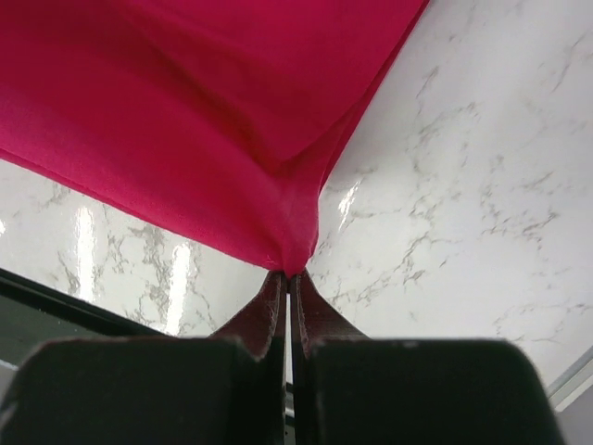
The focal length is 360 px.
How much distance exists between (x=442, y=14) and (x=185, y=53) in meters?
0.15

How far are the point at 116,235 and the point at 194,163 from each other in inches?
5.46

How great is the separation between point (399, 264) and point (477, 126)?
0.11 m

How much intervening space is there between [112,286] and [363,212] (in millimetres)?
258

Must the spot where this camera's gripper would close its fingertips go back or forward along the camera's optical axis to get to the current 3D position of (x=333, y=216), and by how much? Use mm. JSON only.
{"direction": "forward", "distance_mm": 124}

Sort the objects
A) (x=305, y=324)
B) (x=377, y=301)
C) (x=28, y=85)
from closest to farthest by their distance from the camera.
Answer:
(x=305, y=324) < (x=28, y=85) < (x=377, y=301)

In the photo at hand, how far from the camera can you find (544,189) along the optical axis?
23.3 cm

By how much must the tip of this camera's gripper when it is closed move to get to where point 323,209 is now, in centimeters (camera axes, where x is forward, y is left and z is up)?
(12.3, -2.4, 3.1)

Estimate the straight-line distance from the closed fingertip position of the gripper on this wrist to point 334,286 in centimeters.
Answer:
16.0

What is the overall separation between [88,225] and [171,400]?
346mm

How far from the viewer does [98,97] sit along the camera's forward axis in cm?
23.2

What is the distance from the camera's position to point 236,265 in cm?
31.3

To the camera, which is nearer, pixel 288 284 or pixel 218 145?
pixel 288 284

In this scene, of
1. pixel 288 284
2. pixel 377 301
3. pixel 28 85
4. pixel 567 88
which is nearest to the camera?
pixel 288 284

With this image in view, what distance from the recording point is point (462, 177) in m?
0.24

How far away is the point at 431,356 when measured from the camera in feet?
0.11

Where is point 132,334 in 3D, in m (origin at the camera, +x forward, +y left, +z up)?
(0.386, 0.173, -0.119)

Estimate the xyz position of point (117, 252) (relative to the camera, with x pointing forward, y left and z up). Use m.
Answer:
(0.335, 0.165, -0.027)

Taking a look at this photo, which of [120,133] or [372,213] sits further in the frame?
[372,213]

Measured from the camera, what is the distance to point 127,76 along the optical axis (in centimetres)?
23.0

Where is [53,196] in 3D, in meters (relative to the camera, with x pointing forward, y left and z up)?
(0.320, 0.215, 0.024)

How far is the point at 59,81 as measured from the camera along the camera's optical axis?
23.0cm

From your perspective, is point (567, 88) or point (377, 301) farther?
point (377, 301)

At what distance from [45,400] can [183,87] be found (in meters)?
0.23

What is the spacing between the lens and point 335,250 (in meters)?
0.29

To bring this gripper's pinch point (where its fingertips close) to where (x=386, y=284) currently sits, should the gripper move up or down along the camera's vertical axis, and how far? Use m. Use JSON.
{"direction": "down", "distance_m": 0.028}

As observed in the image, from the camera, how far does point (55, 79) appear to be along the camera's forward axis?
0.23 metres
